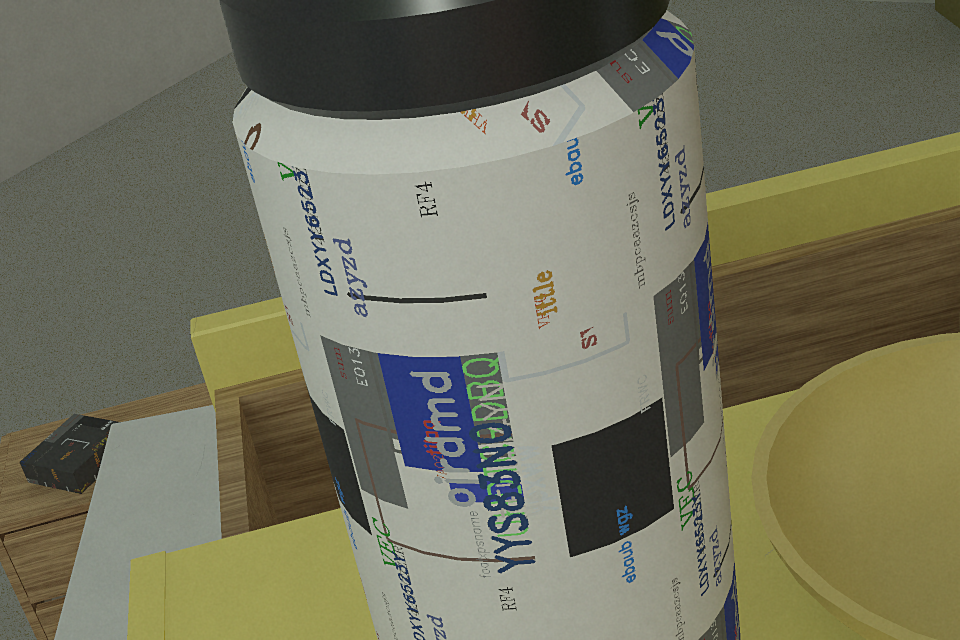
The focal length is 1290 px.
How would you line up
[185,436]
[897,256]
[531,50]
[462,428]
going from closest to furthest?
[531,50]
[462,428]
[897,256]
[185,436]

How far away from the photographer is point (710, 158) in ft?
9.400

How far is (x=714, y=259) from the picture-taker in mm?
450

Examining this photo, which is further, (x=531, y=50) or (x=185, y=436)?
(x=185, y=436)

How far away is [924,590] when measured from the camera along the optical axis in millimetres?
257

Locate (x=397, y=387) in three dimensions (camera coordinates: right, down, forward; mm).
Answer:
(-11, 9, 172)

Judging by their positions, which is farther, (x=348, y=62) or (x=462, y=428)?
(x=462, y=428)

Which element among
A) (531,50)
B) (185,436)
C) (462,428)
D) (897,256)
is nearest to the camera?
(531,50)

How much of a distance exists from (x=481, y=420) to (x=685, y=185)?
0.135 feet

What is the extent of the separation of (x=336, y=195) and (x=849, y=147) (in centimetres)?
279.0

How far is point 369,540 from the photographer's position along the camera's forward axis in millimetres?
197

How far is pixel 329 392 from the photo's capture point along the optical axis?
7.19 inches

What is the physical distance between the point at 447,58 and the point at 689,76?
37mm

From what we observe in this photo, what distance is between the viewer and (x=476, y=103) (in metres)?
0.152

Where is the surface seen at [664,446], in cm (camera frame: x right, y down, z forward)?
(2.6, 1.8, 18.3)

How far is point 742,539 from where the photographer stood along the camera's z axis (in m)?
0.284

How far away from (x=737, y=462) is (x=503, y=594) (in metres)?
0.133

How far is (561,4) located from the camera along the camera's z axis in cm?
14.8

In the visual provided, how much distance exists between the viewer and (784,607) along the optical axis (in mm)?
265

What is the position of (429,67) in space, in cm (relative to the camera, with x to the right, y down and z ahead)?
(-0.6, -2.9, 14.8)

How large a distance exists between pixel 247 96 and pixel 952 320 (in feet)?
1.193

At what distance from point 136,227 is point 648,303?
3004 mm
